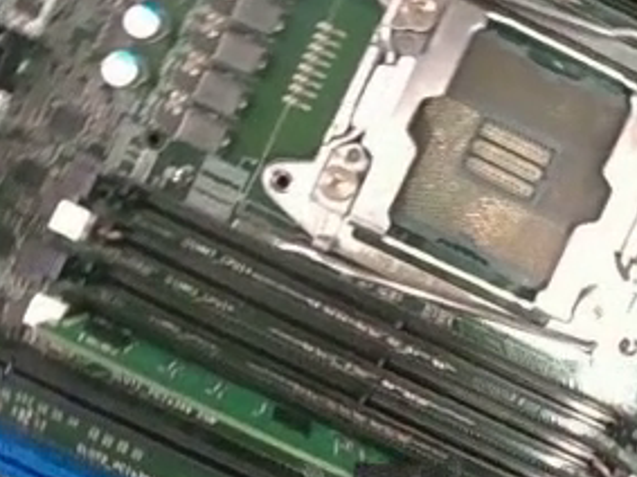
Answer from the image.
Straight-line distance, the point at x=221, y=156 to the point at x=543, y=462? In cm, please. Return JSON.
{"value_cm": 10.8}

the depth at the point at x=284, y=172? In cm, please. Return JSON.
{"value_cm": 21.7}

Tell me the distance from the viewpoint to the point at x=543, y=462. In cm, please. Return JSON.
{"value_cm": 21.5}

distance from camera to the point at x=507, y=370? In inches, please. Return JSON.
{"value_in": 8.4}

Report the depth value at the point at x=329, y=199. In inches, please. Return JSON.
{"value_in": 8.3}

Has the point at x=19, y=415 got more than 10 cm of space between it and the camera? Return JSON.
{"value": true}

